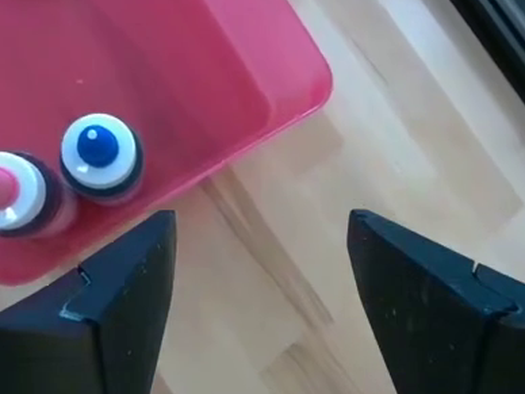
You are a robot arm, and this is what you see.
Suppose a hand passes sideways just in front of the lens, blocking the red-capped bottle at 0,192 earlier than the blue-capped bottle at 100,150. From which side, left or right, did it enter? left
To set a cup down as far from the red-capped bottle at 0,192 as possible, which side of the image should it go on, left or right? right
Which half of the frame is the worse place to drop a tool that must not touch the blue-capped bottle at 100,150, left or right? left
